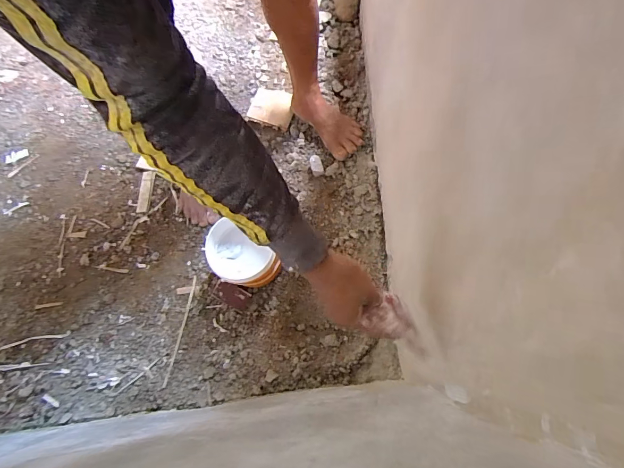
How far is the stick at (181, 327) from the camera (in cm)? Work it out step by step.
Opposite edges: (196, 276), (164, 389)
True size ~ 28.6 cm
Apparent size = sqrt((196 - 164)**2 + (389 - 276)**2) = 117 px
Focal length ~ 370 px
Distance from the camera = focal length * true size / apparent size = 370 * 28.6 / 117 = 90.4 cm
